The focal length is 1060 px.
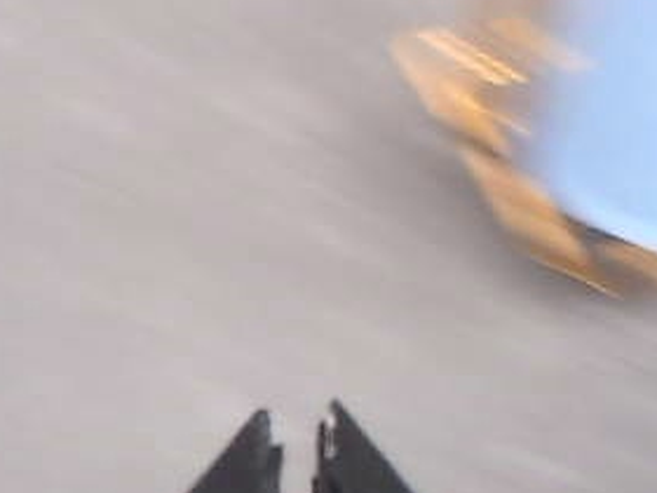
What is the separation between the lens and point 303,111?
418 millimetres

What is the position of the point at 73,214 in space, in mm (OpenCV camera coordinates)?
(-88, -11, 366)

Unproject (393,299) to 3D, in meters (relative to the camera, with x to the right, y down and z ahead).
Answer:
(0.021, 0.017, 0.346)

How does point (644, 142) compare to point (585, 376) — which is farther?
point (585, 376)

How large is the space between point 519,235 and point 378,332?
0.227ft

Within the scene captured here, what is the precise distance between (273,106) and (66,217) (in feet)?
0.32

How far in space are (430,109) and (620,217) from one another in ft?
0.43

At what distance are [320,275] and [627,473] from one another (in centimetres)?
11.1

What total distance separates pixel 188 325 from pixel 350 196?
0.08 meters

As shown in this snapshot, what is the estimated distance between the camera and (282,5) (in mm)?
476

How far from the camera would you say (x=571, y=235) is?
0.37m

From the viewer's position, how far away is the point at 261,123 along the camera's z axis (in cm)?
41.0

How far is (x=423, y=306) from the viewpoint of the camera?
1.128 ft

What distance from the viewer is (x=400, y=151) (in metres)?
0.40

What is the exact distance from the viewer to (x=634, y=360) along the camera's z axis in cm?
33.3

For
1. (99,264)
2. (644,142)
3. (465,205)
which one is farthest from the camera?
(465,205)

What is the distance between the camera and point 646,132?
0.29 metres

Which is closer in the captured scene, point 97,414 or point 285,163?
point 97,414

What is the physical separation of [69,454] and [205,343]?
0.177ft

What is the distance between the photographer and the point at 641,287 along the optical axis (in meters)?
0.36

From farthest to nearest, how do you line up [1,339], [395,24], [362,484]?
[395,24] > [1,339] > [362,484]

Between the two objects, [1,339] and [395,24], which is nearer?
[1,339]

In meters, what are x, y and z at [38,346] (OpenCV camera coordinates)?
(-0.088, 0.030, 0.322)
